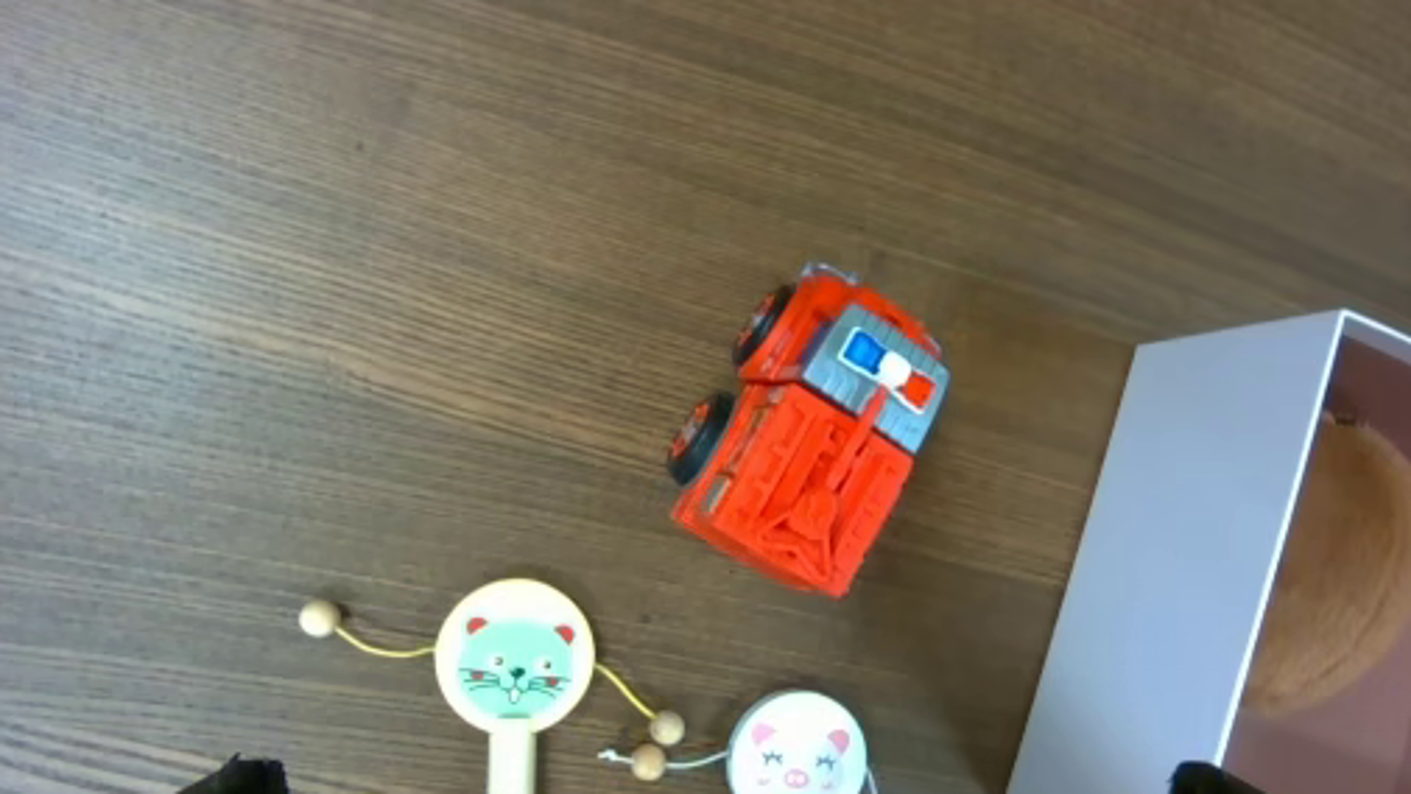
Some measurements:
Operator: Turn the photo upside down with a half-turn. Is the brown plush then to the left or right of the red toy truck?
Robot: left
Operator: If the red toy truck were mistakenly moved to exactly where the brown plush is, would it shift to the right or left?
Robot: right
